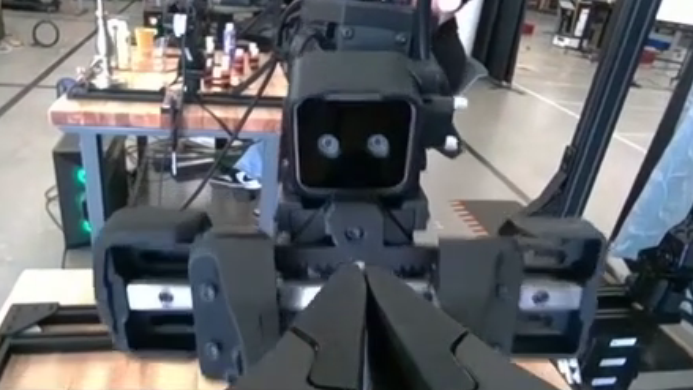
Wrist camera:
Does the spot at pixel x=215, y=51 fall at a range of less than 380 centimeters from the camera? Yes.
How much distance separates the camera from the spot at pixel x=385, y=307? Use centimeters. Roughly 8.5 centimeters.
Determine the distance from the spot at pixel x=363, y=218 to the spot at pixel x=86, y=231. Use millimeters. Roughly 2373 millimeters.
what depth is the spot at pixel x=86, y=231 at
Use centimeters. Roughly 224.7 centimeters.
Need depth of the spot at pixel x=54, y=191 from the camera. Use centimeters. Roughly 277.6 centimeters.
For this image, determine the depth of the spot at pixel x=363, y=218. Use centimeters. Roughly 19.9 centimeters.
